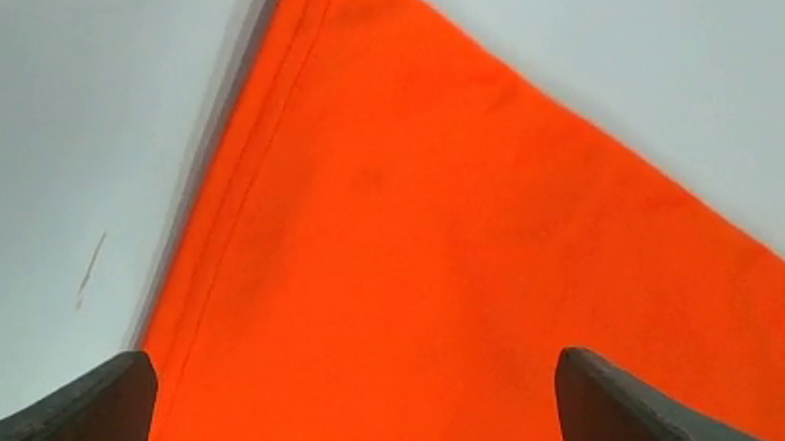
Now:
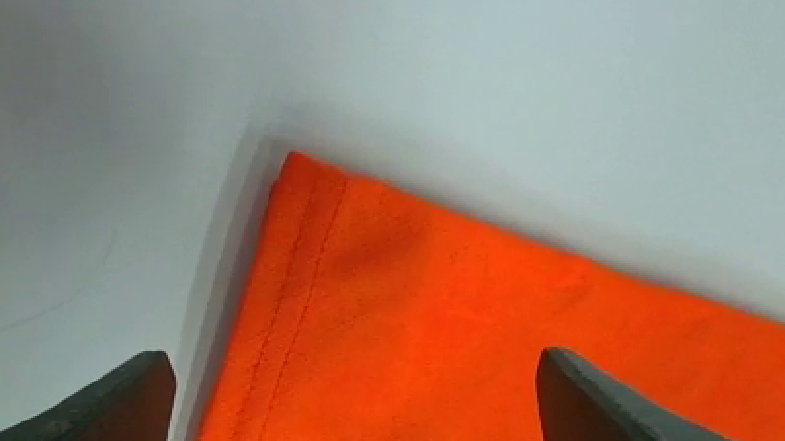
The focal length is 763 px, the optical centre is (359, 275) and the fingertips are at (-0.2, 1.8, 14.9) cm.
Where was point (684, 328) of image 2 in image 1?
[582, 150]
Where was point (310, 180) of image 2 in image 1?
out of view
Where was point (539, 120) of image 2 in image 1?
out of view
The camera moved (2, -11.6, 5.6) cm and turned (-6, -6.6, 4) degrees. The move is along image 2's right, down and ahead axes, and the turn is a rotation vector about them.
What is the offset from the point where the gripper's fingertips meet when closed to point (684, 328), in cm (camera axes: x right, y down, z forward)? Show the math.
Same point in image 1: (582, 150)
Lens distortion: small
Without the rotation = (582, 150) rotated by (6, 6.6, -4) degrees = (675, 39)
Disparity in y = 39 - 328 = -289 px
Pixels from centre = 39 - 275 = -236 px
Depth = (focal length · move down - pixels from centre · move ahead) / disparity = (763 · (-11.6) - (-236) · 5.6) / (-289) = (-8850.8 - (-1321.6)) / (-289) = -7529.2 / (-289) = 26.1 cm
Right of the camera = (x - centre x) · depth / focal length = (684 - 359) · 26.1 / 763 = 11.1 cm
Down from the camera = (y - centre y) · depth / focal length = (328 - 275) · 26.1 / 763 = 1.8 cm
From the fingertips = (right, down, depth) - fingertips = (11.1, 1.8, 26.1) - (-0.2, 1.8, 14.9) = (11.3, 0.0, 11.2) cm
Between the fingers? no
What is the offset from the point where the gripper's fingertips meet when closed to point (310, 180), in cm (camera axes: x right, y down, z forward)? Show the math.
Same point in image 1: out of view, so can't triangulate
Depth by eye ≈ 19.7 cm
Right of the camera = (x - centre x) · depth / focal length = (310 - 359) · 19.7 / 763 = -1.3 cm
Down from the camera = (y - centre y) · depth / focal length = (180 - 275) · 19.7 / 763 = -2.5 cm
From the fingertips = (right, down, depth) - fingertips = (-1.3, -2.5, 19.7) - (-0.2, 1.8, 14.9) = (-1.1, -4.3, 4.8) cm
Between the fingers? no
